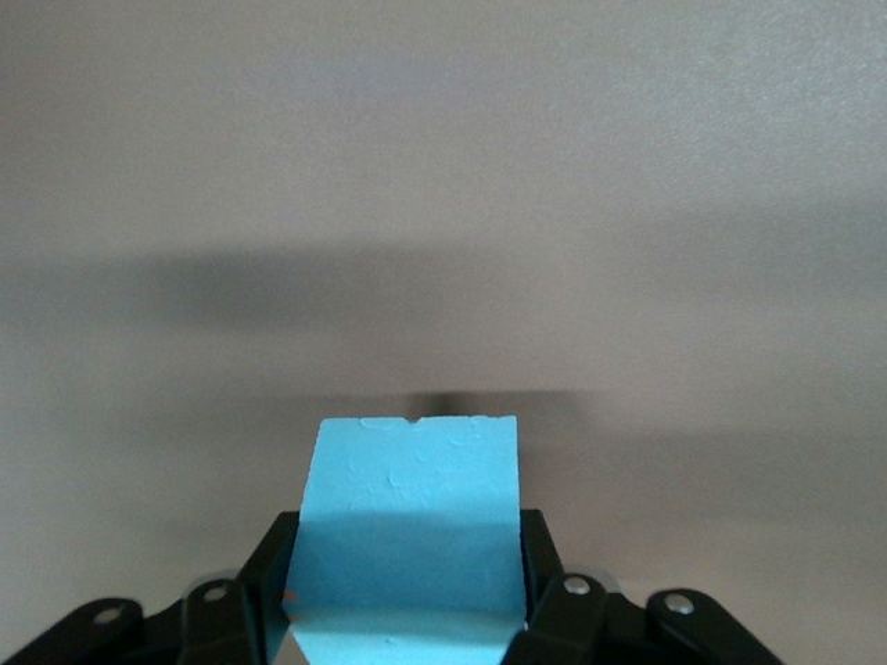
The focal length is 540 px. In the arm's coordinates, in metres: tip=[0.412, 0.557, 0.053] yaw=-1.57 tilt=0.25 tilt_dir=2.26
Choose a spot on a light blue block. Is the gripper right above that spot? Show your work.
Light blue block: at (412, 527)
Going straight down, the gripper lands at: (411, 529)
Offset right in the picture ≈ 0.006 m
Offset up in the picture ≈ 0.016 m
Picture right, in the arm's axes = (cos(yaw), sin(yaw)) = (cos(-1.57), sin(-1.57)) = (0.001, -1.000)
Picture up, in the arm's axes = (-sin(yaw), cos(yaw)) = (1.000, 0.001)
Move = offset right × picture right + offset up × picture up = 0.006 × (0.001, -1.000) + 0.016 × (1.000, 0.001) = (0.016, -0.006) m
Target = tip + move = (0.412, 0.557) + (0.016, -0.006) = (0.428, 0.551) m
Distance to move = √(0.016² + (-0.006)²) = 0.017 m
Lined up (within 0.02 m)? 0.017 < 0.02, so yes
